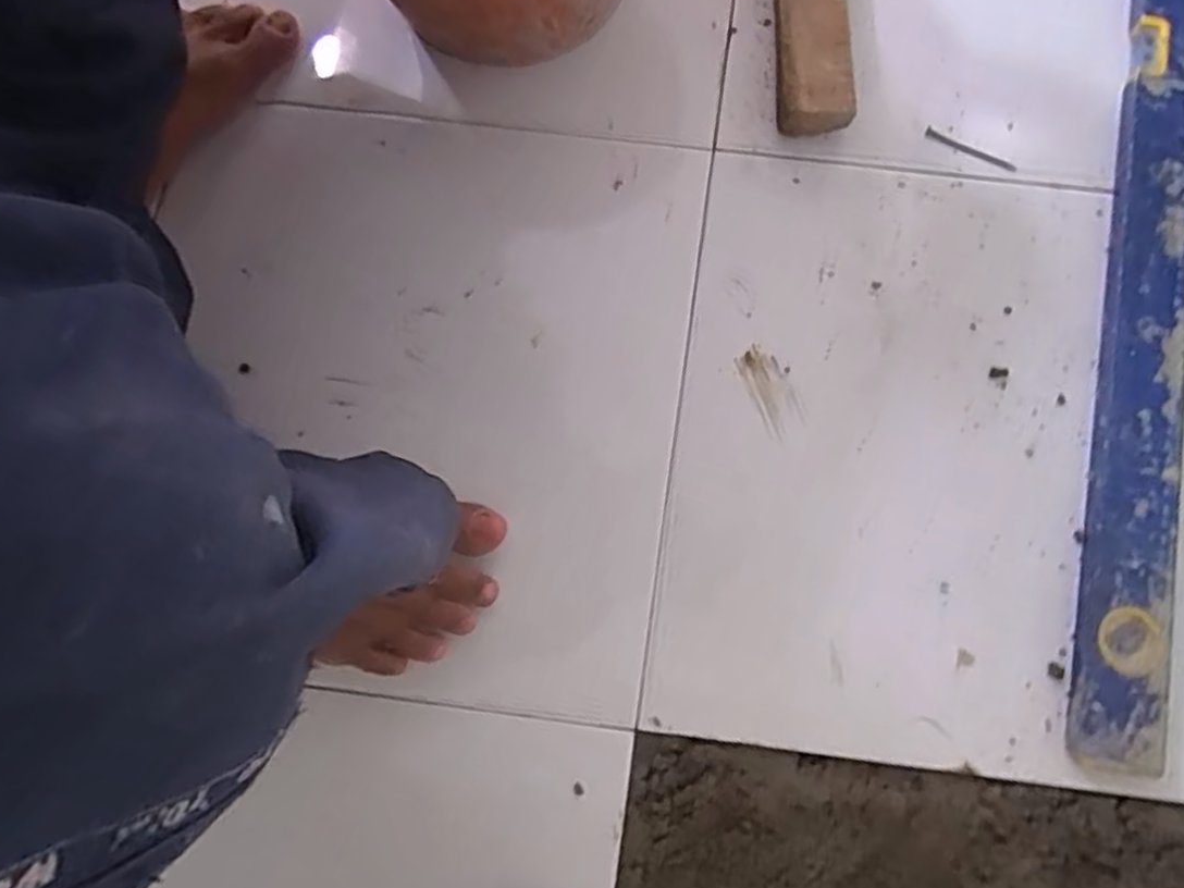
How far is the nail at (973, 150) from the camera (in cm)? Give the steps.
Endpoints: (924, 131), (1015, 171)
Real size ≈ 7.4 cm
Size in pixels = √((1015 - 924)² + (171 - 131)²) = 99 px
Focal length ≈ 770 px
Depth = focal length · real size / size in pixels = 770 · 7.4 / 99 = 57.6 cm
